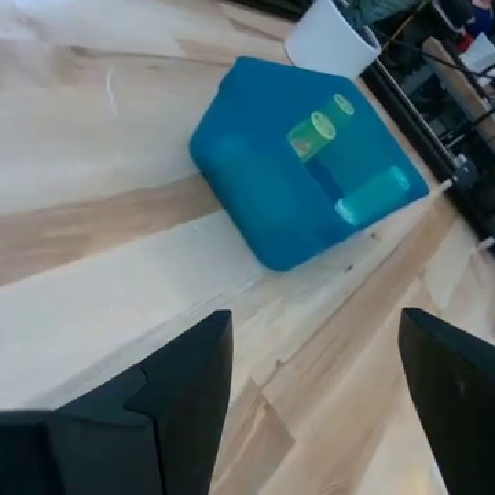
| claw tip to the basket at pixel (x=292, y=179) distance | 153 millimetres. |
